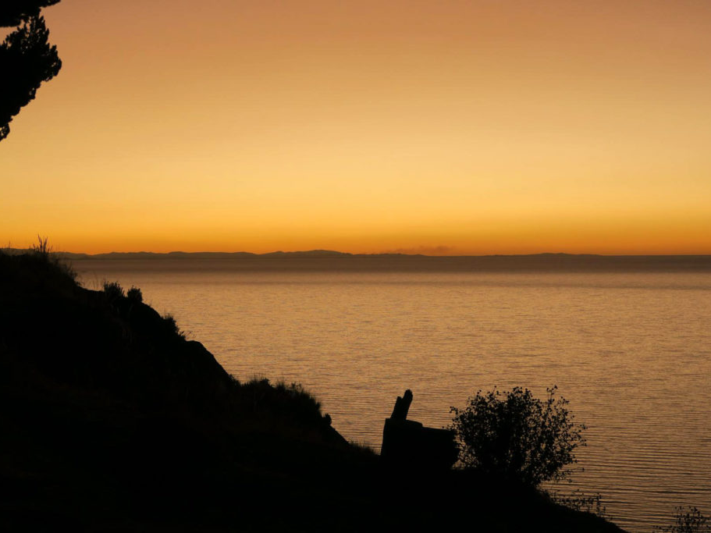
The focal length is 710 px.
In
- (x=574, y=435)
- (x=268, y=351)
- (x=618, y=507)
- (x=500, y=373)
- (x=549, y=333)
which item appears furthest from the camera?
(x=549, y=333)

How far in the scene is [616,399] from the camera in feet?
129

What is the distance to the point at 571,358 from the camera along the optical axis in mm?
54969

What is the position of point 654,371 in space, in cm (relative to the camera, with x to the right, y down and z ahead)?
(2061, 721, 4923)

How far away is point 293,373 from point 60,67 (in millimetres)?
27116

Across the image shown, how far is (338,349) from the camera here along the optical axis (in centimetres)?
5853

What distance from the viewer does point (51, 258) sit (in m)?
23.0

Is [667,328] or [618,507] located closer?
[618,507]

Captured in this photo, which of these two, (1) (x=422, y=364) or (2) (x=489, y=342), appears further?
(2) (x=489, y=342)

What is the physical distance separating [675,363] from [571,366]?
26.9 feet

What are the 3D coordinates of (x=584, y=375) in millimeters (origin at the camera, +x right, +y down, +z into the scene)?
(15198, 7265, 47433)

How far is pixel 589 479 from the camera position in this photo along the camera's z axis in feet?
83.2

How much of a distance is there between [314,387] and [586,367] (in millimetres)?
21266

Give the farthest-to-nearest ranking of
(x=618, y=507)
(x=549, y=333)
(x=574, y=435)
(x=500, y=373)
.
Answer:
(x=549, y=333) > (x=500, y=373) > (x=574, y=435) > (x=618, y=507)

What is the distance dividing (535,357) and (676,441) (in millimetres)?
24255

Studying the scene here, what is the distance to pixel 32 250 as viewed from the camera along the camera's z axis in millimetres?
22992

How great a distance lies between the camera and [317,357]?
2112 inches

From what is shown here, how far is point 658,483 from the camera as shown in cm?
2518

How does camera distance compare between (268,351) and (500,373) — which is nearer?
(500,373)

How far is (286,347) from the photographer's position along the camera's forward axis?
5920cm

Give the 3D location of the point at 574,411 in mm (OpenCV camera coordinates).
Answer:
(11237, 7467, 36699)

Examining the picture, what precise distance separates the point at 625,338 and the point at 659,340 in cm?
308

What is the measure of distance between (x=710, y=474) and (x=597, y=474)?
13.9ft
